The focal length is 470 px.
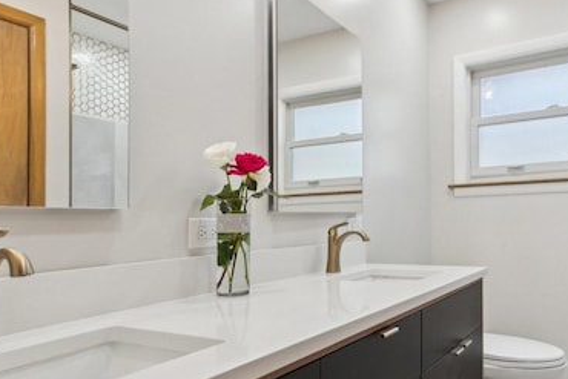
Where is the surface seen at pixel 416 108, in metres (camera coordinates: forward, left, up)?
(2.71, -0.78, 0.47)

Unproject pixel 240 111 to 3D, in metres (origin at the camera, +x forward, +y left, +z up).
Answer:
(1.54, 0.13, 0.24)

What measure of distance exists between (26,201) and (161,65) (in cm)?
50

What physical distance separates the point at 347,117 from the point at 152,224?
3.64 ft

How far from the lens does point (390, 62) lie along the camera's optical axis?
8.05 ft

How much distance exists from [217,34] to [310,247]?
0.82 m

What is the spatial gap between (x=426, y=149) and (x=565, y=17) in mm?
1025

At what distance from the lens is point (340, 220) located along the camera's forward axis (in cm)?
203

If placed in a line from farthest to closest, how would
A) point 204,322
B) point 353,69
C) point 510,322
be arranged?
point 510,322, point 353,69, point 204,322

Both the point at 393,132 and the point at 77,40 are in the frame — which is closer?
the point at 77,40

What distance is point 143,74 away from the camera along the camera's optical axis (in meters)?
1.25

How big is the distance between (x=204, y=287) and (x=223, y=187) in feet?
0.95

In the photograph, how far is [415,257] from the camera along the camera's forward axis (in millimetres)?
2589

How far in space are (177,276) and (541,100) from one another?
2.31 metres

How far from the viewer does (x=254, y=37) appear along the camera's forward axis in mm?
1606

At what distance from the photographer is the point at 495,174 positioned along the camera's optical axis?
266cm

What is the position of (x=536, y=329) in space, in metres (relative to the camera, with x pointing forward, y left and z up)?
(2.42, -1.41, -0.78)

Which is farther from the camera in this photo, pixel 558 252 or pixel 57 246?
pixel 558 252

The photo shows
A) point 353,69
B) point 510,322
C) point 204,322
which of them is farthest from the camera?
point 510,322

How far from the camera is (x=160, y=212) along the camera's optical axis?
126 cm

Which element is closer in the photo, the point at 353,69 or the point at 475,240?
the point at 353,69

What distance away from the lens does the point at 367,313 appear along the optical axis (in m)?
0.96

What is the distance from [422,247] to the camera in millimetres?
2696
